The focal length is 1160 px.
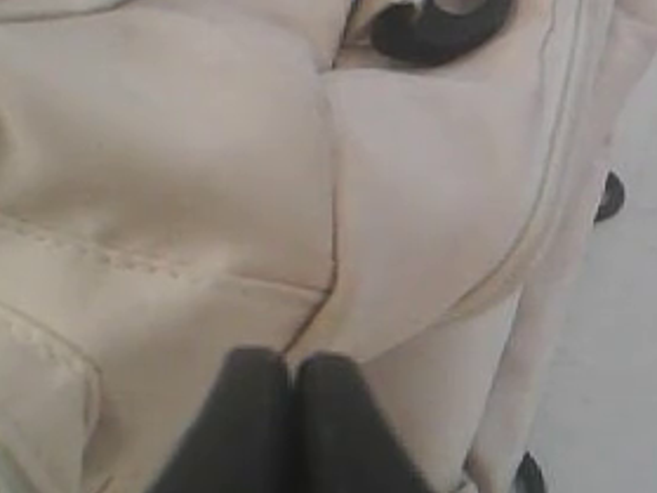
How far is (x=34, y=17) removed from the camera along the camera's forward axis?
0.18 meters

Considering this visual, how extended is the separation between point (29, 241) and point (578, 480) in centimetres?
19.7

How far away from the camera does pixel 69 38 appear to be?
18.1cm

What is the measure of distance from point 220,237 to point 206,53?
0.03m

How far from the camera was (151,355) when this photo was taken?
171 millimetres

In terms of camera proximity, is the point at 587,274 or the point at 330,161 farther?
the point at 587,274

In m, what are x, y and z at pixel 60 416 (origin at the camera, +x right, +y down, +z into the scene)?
(-0.038, 0.024, 0.165)

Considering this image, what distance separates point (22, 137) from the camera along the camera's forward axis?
17.1cm

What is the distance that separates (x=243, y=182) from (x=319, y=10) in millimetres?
77

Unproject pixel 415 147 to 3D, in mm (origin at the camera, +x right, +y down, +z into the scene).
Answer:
(14, -16, 192)

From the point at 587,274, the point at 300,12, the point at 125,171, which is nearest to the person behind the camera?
the point at 125,171

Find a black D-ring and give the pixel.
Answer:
(441, 5)

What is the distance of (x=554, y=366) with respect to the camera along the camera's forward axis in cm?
35.6

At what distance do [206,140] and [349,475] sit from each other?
89mm

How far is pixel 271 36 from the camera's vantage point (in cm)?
19.9

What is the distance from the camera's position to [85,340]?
0.17m

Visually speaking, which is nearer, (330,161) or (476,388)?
(330,161)

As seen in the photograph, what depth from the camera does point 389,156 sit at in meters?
0.19
